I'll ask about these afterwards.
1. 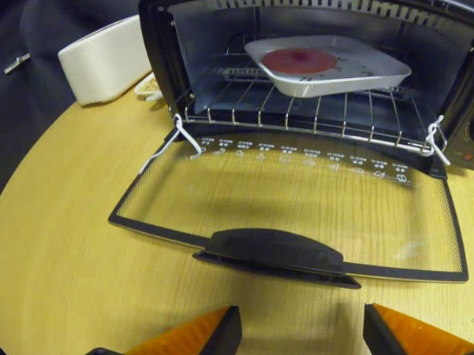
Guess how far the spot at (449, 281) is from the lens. 5.0 inches
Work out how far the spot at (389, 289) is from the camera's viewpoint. 5.7 inches
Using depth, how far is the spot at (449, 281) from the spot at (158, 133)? 13.4 inches
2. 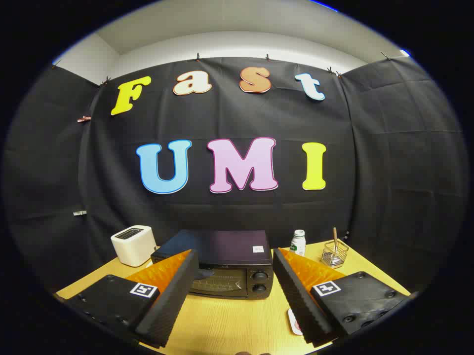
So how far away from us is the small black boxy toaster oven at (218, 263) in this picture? 12.6 inches
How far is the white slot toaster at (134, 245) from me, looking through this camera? 18.9 inches
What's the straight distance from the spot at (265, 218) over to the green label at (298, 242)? 13.8 inches
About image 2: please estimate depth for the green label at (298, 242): 19.3 inches
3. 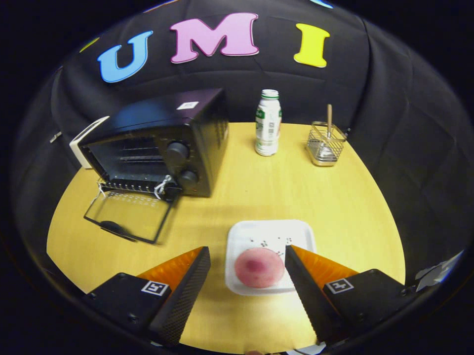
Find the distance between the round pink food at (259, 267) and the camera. 8.7 inches
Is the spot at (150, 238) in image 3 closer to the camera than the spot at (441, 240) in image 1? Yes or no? No
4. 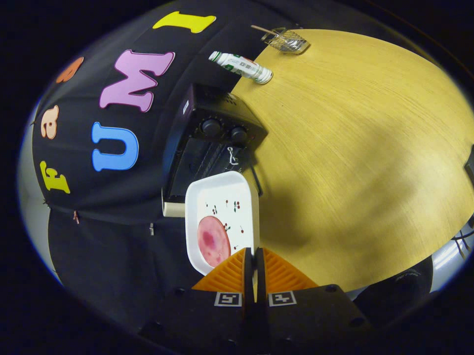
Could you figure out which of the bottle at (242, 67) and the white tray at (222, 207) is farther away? The bottle
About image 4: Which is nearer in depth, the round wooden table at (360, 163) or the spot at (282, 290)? The spot at (282, 290)
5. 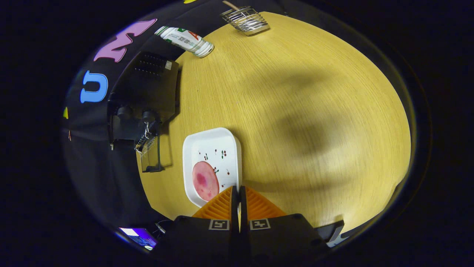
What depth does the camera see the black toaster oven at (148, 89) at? 8.0 inches
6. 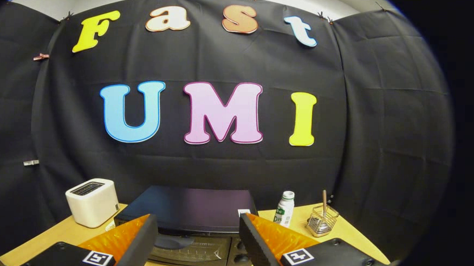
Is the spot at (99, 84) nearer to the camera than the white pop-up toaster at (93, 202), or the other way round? The white pop-up toaster at (93, 202)
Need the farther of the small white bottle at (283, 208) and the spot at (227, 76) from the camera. The spot at (227, 76)
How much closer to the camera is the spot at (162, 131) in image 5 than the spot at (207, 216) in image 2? 19.4 inches
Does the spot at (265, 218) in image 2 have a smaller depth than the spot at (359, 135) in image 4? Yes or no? No
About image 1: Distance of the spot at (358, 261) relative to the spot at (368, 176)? 3.8 inches
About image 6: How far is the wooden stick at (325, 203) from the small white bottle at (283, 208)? 7.6 inches
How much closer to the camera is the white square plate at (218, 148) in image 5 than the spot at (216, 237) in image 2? 11.3 inches
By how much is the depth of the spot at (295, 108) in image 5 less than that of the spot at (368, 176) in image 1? 2.6 inches
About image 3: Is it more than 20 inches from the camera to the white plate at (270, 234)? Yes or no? No
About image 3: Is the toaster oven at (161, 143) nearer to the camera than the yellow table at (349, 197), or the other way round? The toaster oven
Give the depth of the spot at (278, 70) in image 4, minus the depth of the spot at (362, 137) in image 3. -11.7 inches
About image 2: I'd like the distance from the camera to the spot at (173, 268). 3.7 inches
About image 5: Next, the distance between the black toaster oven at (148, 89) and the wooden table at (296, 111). 12.3 inches
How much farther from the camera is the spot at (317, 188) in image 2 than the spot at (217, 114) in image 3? 21.5 inches
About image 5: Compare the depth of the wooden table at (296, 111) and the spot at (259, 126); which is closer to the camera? The wooden table at (296, 111)
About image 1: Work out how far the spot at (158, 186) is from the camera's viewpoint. 9.5 inches
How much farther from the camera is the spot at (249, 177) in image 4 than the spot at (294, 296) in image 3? 9.1 inches
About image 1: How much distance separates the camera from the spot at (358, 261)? 6.4 inches
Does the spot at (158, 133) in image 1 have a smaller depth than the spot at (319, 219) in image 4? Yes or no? No
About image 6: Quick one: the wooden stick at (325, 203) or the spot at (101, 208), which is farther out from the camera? The wooden stick at (325, 203)
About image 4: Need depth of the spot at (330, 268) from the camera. 7.4 inches
